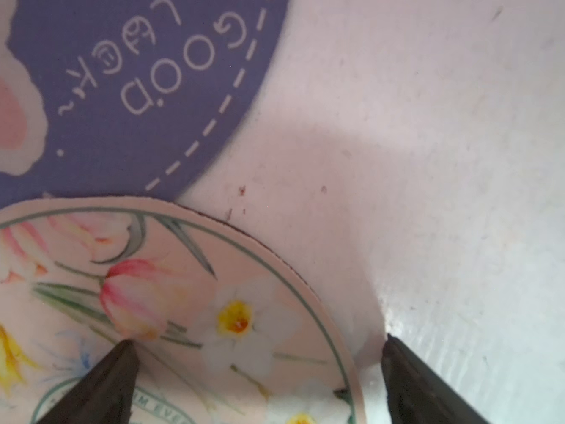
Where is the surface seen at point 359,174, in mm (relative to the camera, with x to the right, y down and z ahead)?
(24, -11, 91)

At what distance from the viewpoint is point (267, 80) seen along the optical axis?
0.083 m

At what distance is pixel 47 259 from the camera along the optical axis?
85 mm

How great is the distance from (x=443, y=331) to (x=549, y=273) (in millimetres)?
39

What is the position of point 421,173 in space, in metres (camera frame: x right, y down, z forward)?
(0.043, -0.012, 0.093)

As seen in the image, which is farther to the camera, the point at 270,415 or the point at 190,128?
the point at 270,415

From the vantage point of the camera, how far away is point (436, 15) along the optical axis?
8.3 centimetres

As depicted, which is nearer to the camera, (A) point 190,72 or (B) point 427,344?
(A) point 190,72

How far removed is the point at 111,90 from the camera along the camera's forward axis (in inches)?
3.07

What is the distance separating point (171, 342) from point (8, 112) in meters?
0.085

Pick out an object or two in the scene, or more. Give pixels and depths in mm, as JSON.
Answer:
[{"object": "floral coaster", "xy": [157, 319], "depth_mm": 93}, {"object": "purple coaster", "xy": [112, 77], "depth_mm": 77}]

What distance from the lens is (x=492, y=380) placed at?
11.1cm

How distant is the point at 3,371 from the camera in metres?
0.093

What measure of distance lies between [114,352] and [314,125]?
9.0cm

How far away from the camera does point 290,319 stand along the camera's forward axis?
0.321 feet

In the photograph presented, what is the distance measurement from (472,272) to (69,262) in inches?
5.19

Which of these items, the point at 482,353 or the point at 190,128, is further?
the point at 482,353

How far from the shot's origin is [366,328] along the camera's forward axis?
0.103 metres
